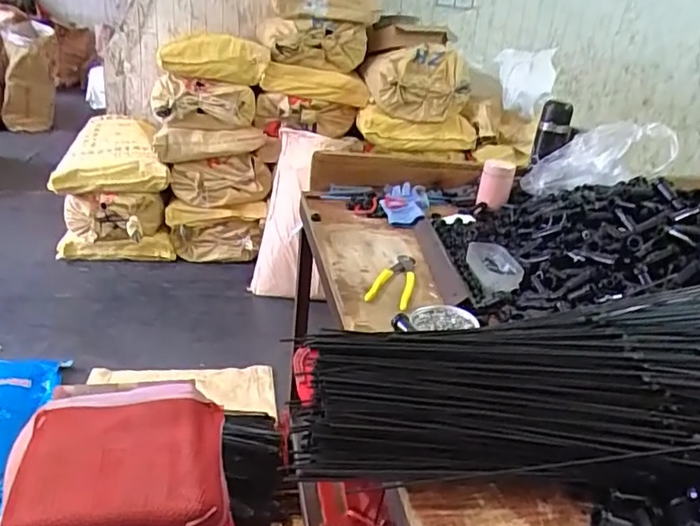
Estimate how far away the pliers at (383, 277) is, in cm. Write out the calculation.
Edge pixels: (413, 258), (399, 310)
Physical size across the view: about 8.4 cm
Apparent size = sqrt((413 - 399)^2 + (310 - 258)^2) = 54 px
Focal length: about 580 px
Distance = focal length * physical size / apparent size = 580 * 8.4 / 54 = 90.2 cm
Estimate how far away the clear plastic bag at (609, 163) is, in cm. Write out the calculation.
Edge pixels: (521, 178), (678, 153)
Physical size across the view: about 31.1 cm
Apparent size = sqrt((678 - 521)^2 + (178 - 153)^2) = 159 px
Distance = focal length * physical size / apparent size = 580 * 31.1 / 159 = 113.4 cm
